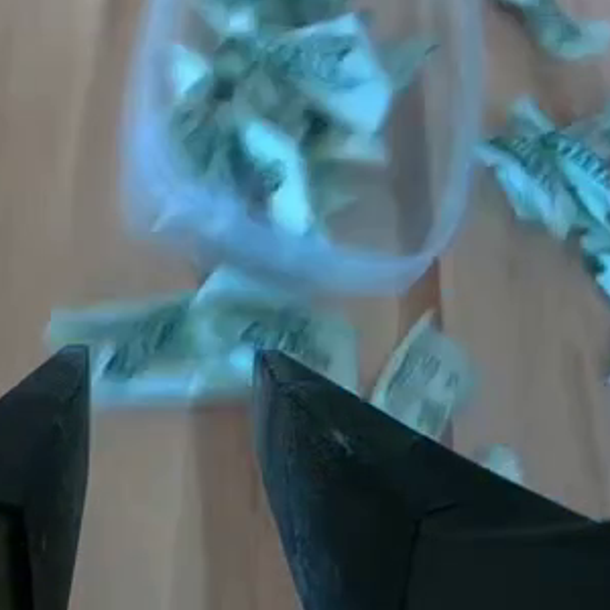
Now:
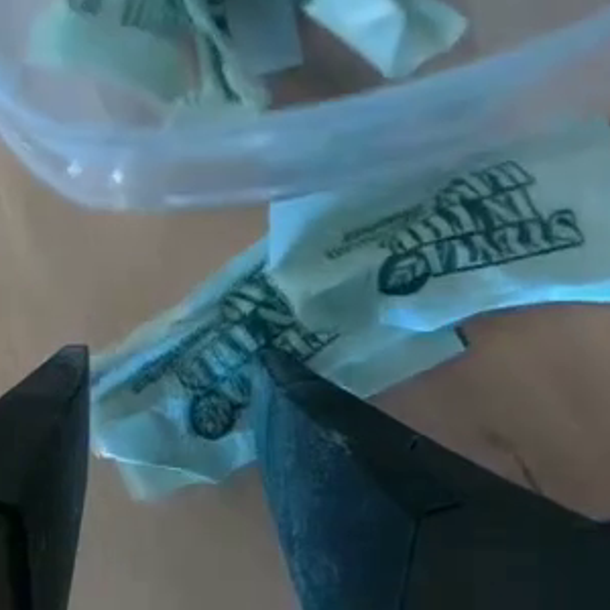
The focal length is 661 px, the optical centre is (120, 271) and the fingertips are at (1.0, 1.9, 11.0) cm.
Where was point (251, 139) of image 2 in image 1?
[226, 223]
